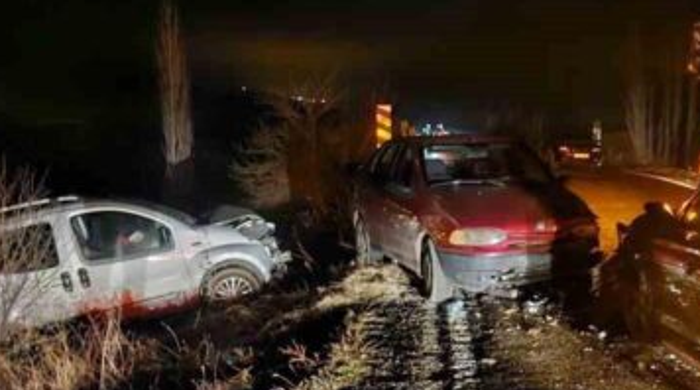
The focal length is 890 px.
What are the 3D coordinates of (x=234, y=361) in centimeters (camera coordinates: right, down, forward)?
(-90, 134, 739)

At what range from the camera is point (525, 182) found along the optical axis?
8.70 m

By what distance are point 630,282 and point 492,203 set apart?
6.97 ft

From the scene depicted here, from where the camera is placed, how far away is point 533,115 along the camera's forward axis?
126 feet

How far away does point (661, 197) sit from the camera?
52.4 ft

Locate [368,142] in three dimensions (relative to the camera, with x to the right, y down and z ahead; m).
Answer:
(0.46, -1.15, 19.93)

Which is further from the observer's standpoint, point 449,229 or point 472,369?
point 449,229

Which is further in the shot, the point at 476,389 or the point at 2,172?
the point at 2,172

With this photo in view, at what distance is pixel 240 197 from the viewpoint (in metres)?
21.7

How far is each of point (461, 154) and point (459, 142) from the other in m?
0.14

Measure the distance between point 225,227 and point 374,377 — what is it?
4278mm

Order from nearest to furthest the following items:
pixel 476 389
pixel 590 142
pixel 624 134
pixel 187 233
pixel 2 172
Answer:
pixel 476 389, pixel 2 172, pixel 187 233, pixel 590 142, pixel 624 134

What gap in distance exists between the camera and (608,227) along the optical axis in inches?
474

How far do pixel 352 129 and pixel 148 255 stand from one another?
11.0m

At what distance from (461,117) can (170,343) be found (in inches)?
1052

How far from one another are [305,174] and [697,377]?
14095 mm

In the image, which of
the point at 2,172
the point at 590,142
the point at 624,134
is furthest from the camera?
the point at 624,134

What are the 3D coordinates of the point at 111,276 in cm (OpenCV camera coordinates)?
(-229, 80, 914)

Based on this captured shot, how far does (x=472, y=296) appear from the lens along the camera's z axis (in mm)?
8094

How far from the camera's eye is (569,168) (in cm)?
2733

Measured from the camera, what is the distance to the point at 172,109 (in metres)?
21.5

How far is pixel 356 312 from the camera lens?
7793 millimetres

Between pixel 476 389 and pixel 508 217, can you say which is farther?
pixel 508 217
